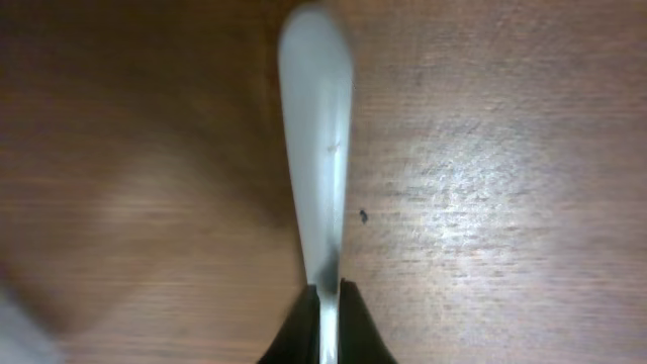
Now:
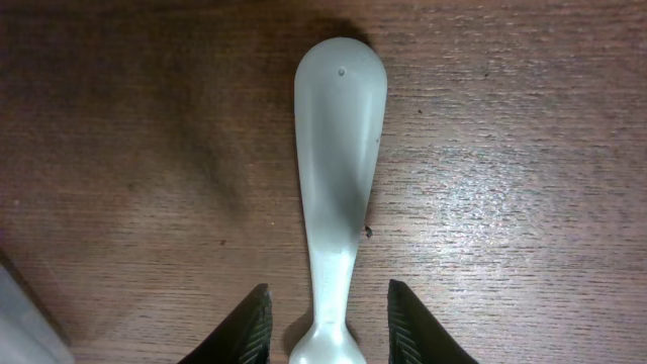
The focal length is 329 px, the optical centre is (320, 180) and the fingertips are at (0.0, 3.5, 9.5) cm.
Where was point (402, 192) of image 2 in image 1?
[400, 172]
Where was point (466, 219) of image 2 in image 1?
[472, 200]
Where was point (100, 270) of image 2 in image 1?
[78, 263]
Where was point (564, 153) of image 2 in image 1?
[580, 126]
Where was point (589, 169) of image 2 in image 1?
[608, 144]
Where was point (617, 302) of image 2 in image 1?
[629, 285]
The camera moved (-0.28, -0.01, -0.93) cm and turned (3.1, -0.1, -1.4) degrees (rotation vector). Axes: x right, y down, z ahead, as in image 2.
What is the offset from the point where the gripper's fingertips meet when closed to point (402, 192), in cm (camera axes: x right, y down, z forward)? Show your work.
Match in image 1: (400, 172)
Lens distortion: small
Without the rotation = (400, 172) rotated by (-3.1, 0.1, 1.4) degrees = (401, 192)
Shift in x = 401 - 402 = -1 px, too small to triangulate
Depth by eye ≈ 10.0 cm
Right of the camera = (x - centre x) × depth / focal length = (402 - 320) × 10.0 / 329 = 2.5 cm
Down from the camera = (y - centre y) × depth / focal length = (192 - 180) × 10.0 / 329 = 0.4 cm
From the fingertips = (right, down, depth) - fingertips = (2.5, 0.4, 10.0) - (0.0, 3.5, 9.5) = (2.5, -3.1, 0.5) cm
Between the fingers? no
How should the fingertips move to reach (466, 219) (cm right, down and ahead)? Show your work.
Match in image 1: (472, 200)
Lens distortion: small
Without the rotation = (472, 200) rotated by (-3.1, 0.1, 1.4) degrees = (473, 222)
Shift in x = 473 - 466 = 7 px, too small to triangulate
Depth by eye ≈ 10.4 cm
Right of the camera = (x - centre x) × depth / focal length = (466 - 320) × 10.4 / 329 = 4.6 cm
Down from the camera = (y - centre y) × depth / focal length = (219 - 180) × 10.4 / 329 = 1.2 cm
From the fingertips = (right, down, depth) - fingertips = (4.6, 1.2, 10.4) - (0.0, 3.5, 9.5) = (4.6, -2.3, 0.9) cm
Between the fingers? no
